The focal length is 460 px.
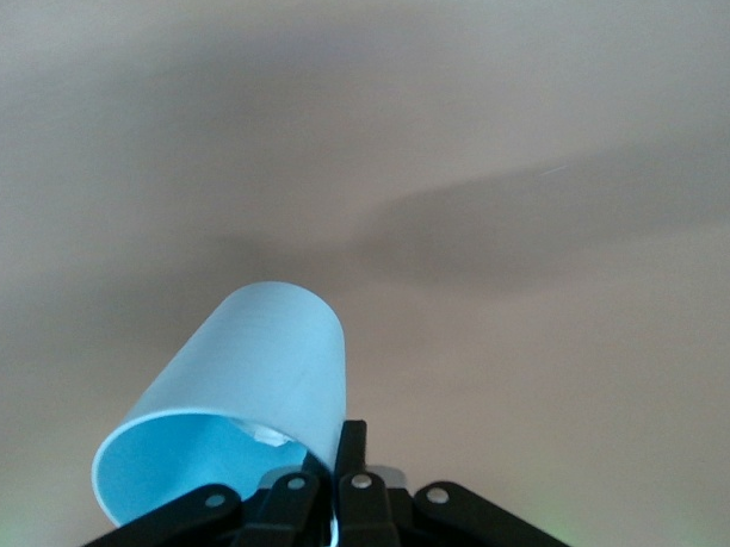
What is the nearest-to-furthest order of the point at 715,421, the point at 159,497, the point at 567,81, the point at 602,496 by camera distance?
the point at 159,497 → the point at 567,81 → the point at 715,421 → the point at 602,496

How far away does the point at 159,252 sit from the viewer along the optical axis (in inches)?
11.18

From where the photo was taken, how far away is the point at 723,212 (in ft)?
0.81

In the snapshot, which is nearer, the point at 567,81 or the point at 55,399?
the point at 567,81

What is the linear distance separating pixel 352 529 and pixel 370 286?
0.20 metres

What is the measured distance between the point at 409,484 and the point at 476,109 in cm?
31.1

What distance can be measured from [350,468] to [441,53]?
185mm

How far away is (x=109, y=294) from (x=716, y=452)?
464 mm

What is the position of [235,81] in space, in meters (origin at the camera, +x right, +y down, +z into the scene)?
(-0.064, -0.095, 0.227)

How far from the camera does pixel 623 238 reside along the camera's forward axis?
261mm

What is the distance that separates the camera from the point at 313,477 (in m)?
0.12

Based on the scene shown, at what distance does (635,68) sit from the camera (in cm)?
21.3

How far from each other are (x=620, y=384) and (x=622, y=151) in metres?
0.17

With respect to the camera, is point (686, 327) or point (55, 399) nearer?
point (686, 327)

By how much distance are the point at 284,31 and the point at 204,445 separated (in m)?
0.18

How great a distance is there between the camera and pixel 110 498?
141mm

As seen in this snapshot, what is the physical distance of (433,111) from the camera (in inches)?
9.03

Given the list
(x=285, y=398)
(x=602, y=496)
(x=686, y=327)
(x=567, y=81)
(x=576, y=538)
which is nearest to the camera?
(x=285, y=398)

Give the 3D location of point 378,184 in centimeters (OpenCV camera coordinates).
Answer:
(0.7, -4.9, 25.2)

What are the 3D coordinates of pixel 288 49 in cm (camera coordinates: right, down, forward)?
(-3.6, -10.6, 21.8)

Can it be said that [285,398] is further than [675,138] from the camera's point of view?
No

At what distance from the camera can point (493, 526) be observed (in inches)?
3.82

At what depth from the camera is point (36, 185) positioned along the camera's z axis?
26.4cm
